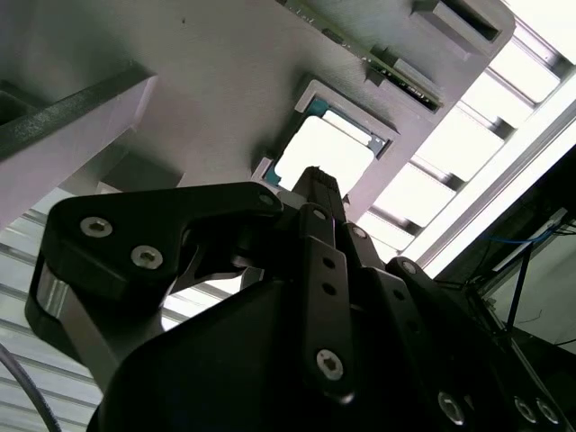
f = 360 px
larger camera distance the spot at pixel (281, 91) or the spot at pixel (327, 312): spot at pixel (281, 91)
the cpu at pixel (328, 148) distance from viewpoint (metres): 0.187
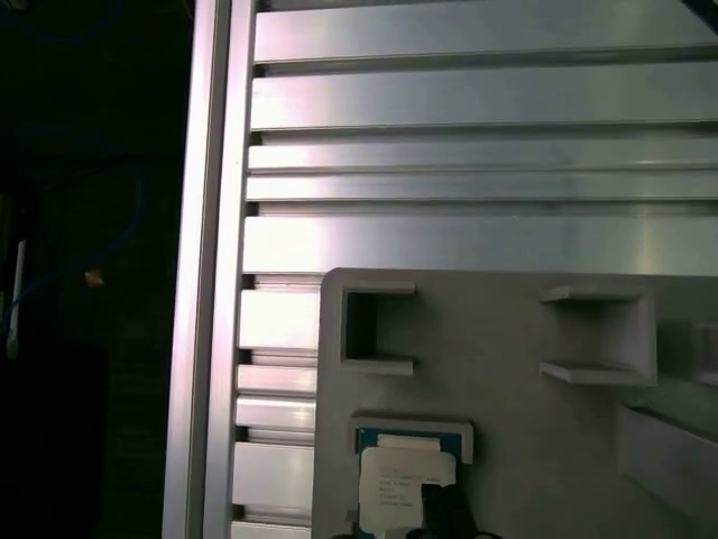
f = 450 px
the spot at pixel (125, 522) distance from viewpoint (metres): 1.086
